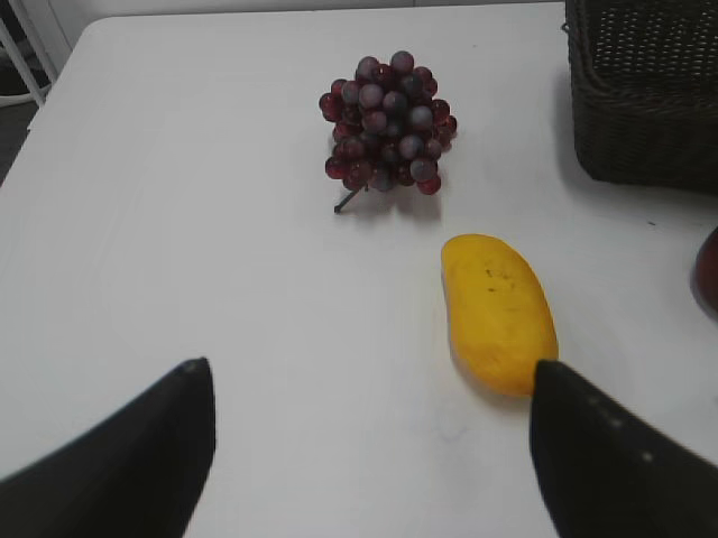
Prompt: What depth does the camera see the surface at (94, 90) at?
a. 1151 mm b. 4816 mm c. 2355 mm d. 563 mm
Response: d. 563 mm

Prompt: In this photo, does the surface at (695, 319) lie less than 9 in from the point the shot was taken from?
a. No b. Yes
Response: a. No

